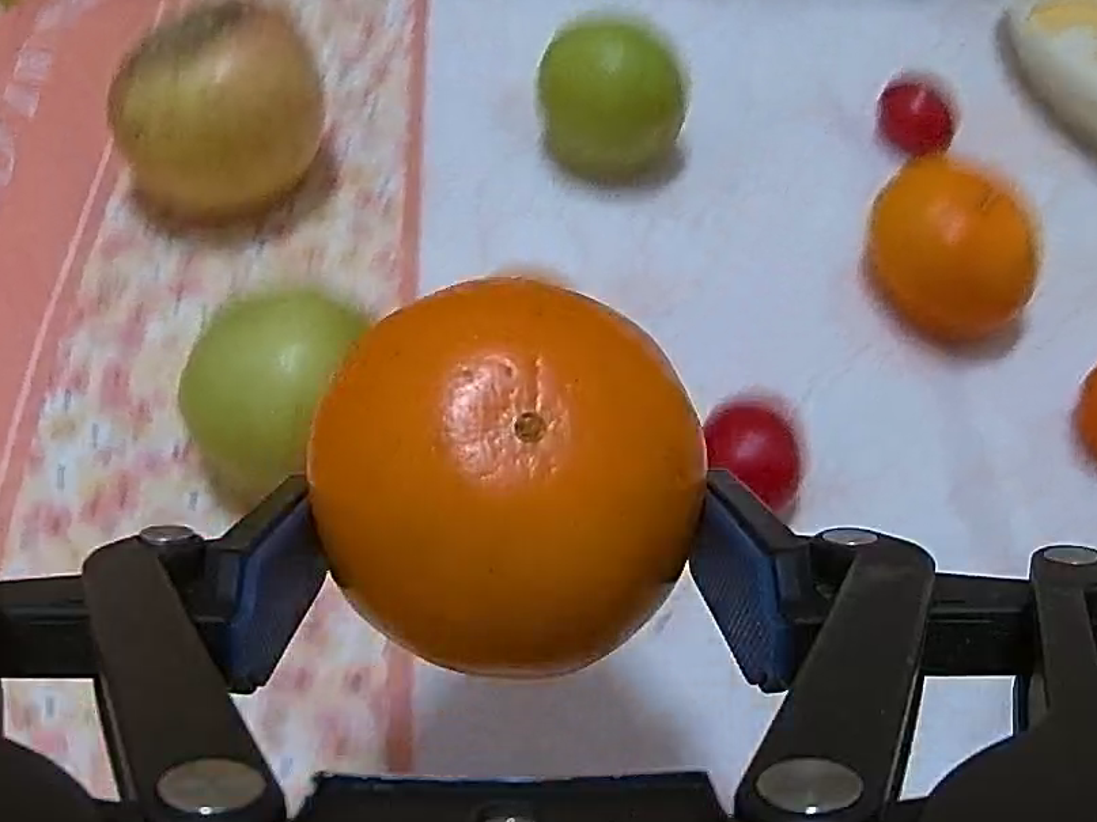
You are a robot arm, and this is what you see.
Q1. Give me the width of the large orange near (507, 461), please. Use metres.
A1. 0.053 m

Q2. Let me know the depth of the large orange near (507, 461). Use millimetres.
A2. 122 mm

